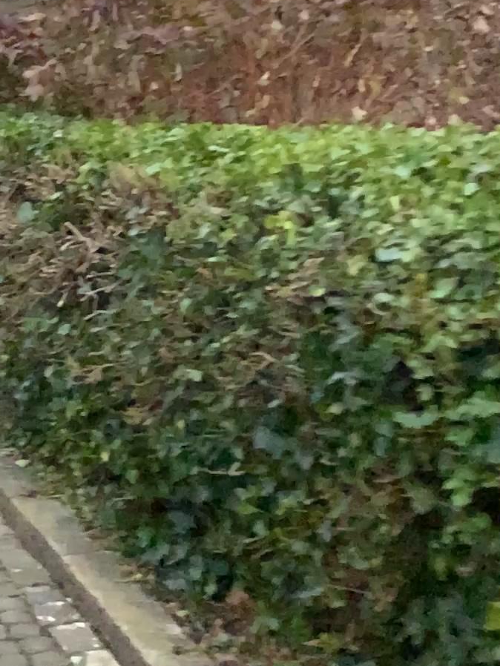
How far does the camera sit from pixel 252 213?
3.32 metres

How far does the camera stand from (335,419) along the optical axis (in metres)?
2.77

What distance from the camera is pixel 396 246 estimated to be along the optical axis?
8.85 ft

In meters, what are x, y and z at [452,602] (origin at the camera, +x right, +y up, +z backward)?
(0.42, -0.55, -2.57)

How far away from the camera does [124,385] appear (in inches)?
149

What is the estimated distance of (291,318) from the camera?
2976mm

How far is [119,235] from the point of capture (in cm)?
404

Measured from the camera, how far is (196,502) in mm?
3571

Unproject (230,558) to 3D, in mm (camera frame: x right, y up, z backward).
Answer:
(-59, -636, -3481)

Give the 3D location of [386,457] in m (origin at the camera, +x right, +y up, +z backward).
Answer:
(0.29, -0.27, -2.63)

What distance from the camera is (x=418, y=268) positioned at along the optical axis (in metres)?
2.59

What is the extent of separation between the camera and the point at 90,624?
3.53 meters
